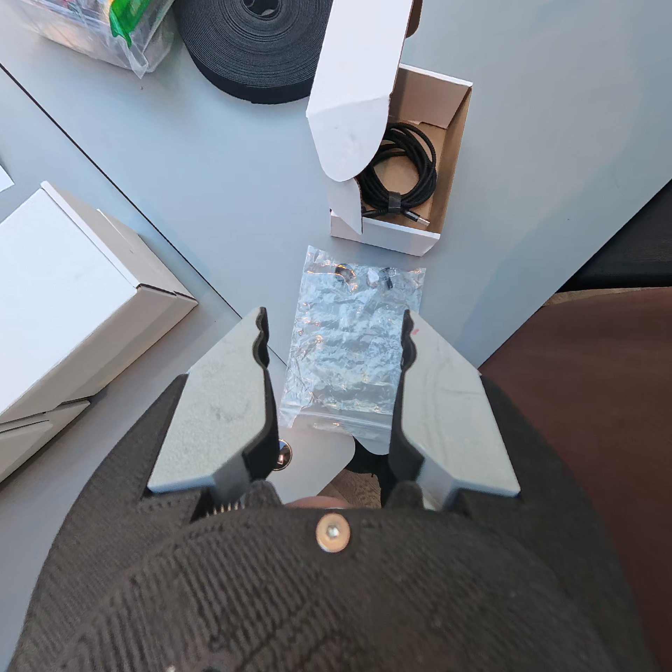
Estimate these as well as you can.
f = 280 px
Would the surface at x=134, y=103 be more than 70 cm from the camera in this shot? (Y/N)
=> N.
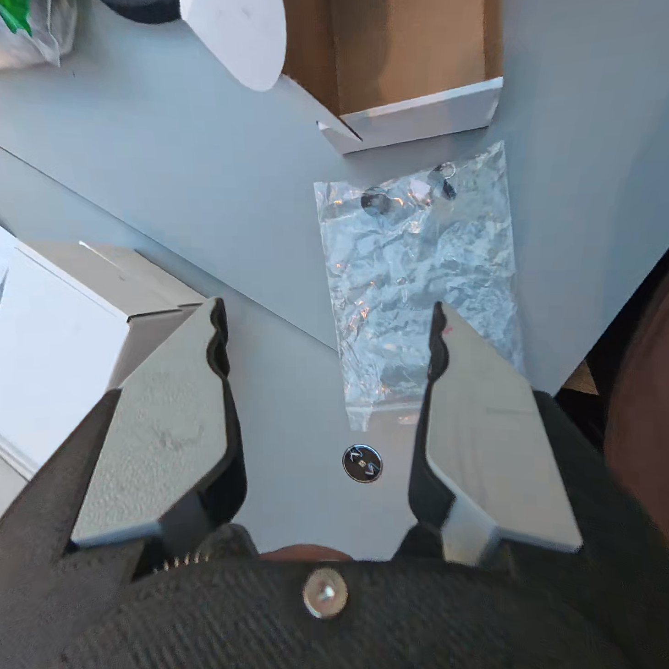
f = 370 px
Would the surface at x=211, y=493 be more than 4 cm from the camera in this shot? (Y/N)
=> Y.
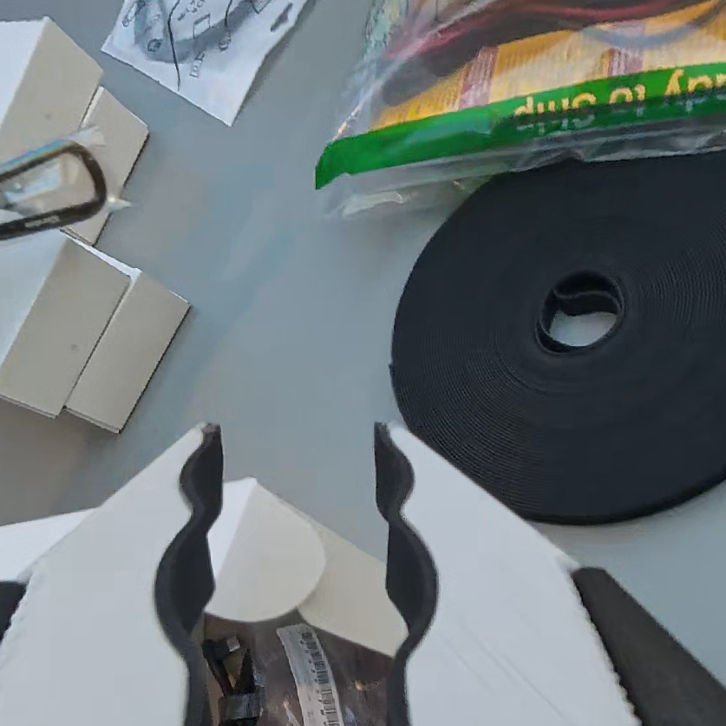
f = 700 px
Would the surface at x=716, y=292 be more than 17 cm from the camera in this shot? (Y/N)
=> Y.
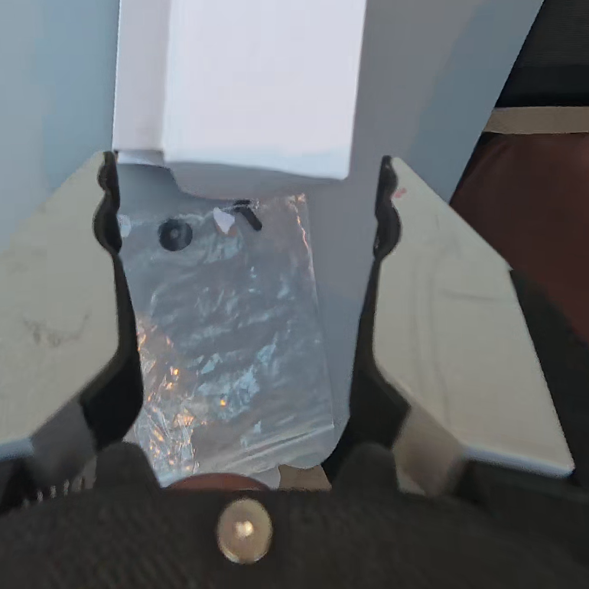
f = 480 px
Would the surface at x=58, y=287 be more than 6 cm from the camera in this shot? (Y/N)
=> Y.
